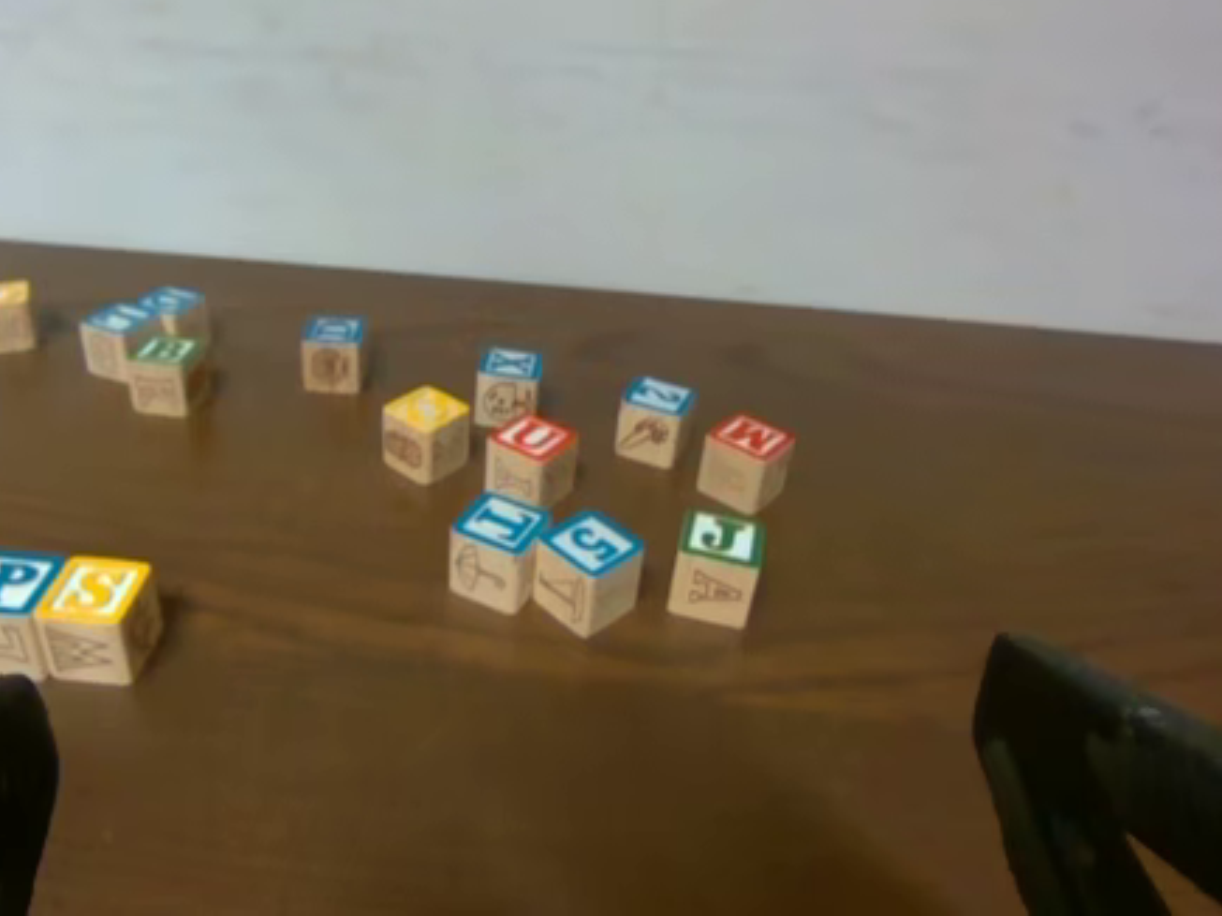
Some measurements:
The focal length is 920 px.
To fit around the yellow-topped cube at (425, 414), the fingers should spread 39 millimetres.
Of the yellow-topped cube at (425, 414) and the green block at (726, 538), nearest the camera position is the green block.
